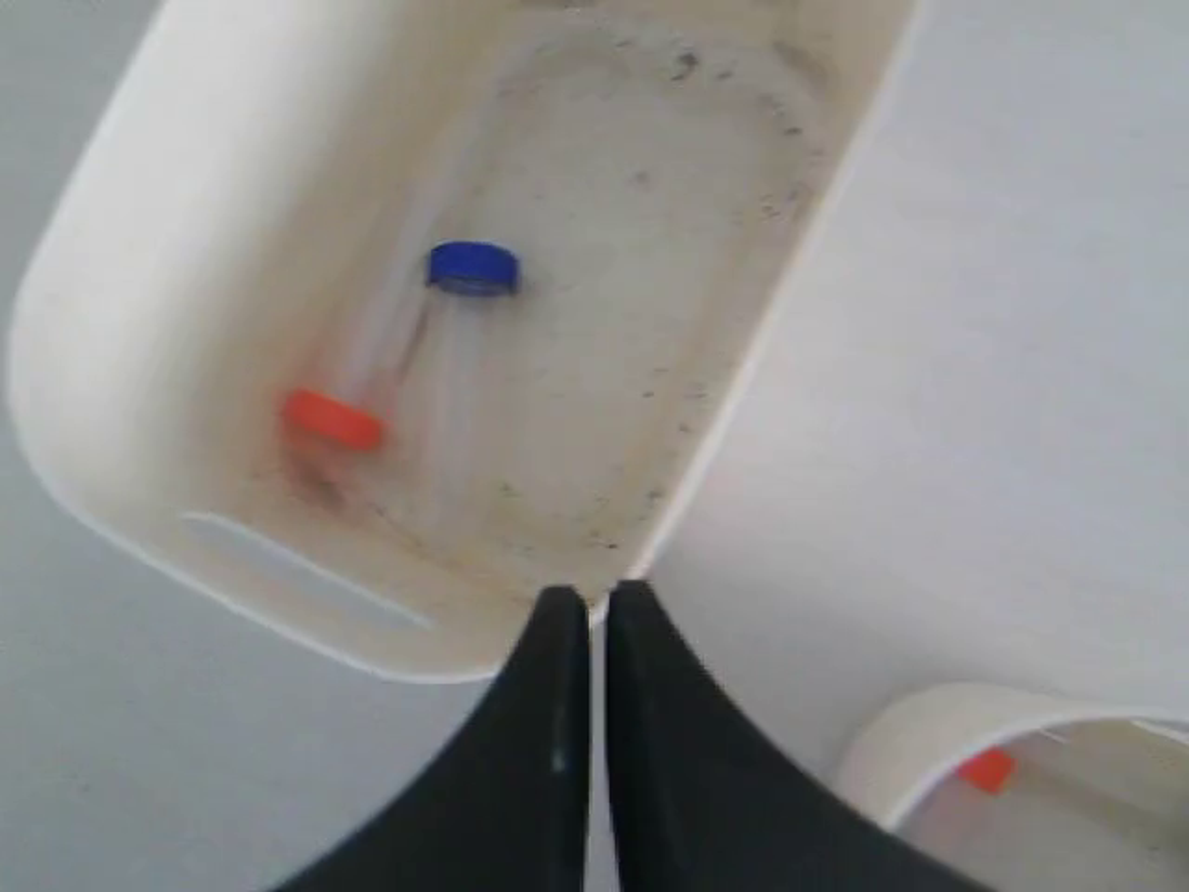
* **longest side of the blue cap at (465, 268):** 3.4 centimetres.
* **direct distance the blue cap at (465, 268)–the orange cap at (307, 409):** 7.9 centimetres.
